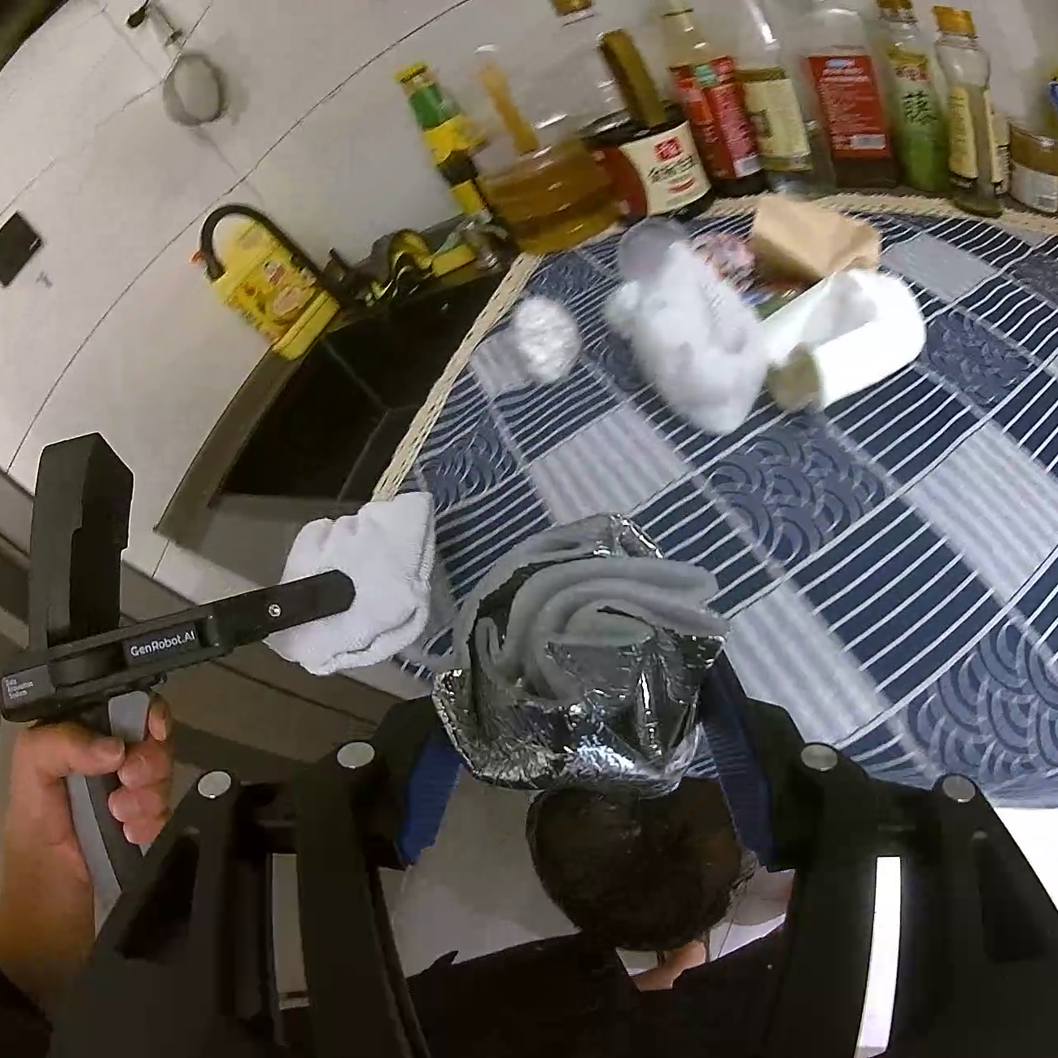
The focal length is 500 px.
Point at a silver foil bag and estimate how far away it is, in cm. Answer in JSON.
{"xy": [588, 644], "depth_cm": 8.8}
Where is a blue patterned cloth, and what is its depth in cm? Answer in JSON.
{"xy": [981, 567], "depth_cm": 16.5}
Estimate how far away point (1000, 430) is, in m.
0.185
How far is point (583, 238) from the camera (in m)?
0.438
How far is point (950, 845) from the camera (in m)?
0.050
